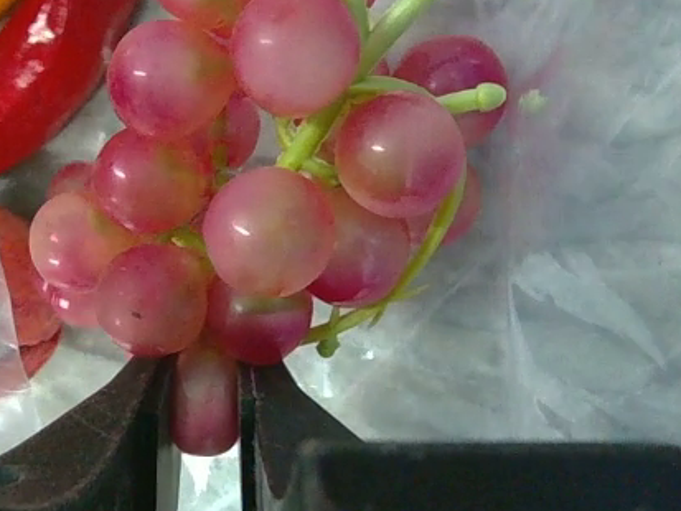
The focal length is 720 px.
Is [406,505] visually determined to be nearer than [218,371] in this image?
Yes

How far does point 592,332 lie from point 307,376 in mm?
73

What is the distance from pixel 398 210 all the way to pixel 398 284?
0.079 feet

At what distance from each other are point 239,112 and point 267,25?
2.8 cm

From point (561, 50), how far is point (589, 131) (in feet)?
0.05

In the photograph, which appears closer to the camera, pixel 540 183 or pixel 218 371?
pixel 218 371

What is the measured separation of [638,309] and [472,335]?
33 millimetres

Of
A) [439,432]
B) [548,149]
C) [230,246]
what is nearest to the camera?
[230,246]

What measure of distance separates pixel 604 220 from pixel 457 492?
11.2 centimetres

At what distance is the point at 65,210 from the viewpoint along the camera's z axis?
11.8 centimetres

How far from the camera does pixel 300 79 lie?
9.6 centimetres

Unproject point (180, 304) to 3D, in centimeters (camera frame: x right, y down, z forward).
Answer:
(-2.5, 0.8, 11.0)

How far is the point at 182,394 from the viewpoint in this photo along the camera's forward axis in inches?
4.59

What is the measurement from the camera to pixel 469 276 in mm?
154

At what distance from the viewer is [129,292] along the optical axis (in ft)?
0.35

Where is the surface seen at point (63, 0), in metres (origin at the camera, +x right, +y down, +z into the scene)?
(-0.063, -0.058, 0.156)

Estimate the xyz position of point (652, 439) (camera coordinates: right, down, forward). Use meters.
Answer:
(0.059, 0.035, 0.146)

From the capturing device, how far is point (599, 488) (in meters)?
0.04

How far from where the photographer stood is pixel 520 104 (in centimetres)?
13.7

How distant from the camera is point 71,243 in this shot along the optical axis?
11.6cm

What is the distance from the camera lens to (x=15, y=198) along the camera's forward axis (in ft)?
0.70

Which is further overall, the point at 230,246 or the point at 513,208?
the point at 513,208

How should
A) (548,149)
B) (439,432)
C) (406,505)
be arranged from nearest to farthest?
1. (406,505)
2. (548,149)
3. (439,432)
